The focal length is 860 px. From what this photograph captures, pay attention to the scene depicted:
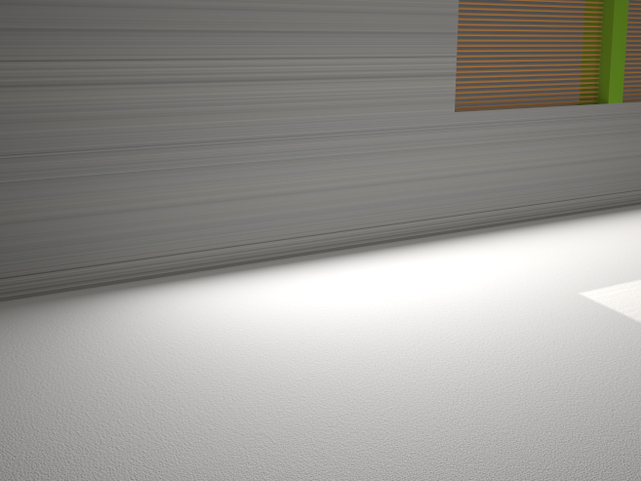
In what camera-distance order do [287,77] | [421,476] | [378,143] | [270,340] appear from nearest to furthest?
[421,476] → [270,340] → [287,77] → [378,143]

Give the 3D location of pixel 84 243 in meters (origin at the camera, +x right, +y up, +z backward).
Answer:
(-0.99, -0.01, -3.59)

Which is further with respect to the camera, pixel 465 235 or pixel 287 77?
pixel 465 235

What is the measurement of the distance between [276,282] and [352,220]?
0.74m

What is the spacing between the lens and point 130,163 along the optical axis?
363cm

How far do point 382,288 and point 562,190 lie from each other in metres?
1.97

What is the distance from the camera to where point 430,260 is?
13.9 feet

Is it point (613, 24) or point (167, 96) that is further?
point (613, 24)

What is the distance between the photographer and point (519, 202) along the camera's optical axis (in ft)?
16.6

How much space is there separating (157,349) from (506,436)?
47.2 inches

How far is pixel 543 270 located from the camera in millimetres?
4109

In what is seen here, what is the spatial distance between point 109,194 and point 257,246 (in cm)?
80

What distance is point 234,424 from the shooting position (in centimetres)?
246

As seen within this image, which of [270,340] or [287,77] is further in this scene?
[287,77]

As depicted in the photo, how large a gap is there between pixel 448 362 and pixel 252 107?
61.7 inches

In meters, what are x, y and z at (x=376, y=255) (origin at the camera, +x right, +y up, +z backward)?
(0.27, -0.07, -4.30)

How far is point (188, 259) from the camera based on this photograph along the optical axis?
3.89 meters

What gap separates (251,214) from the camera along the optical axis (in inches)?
159

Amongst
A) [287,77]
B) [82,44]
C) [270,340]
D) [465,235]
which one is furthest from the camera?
[465,235]

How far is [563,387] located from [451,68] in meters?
2.23

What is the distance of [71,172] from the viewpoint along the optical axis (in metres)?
3.49

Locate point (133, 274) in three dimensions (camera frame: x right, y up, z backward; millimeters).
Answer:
(-816, -149, -3751)

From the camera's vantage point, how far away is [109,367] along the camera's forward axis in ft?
9.28
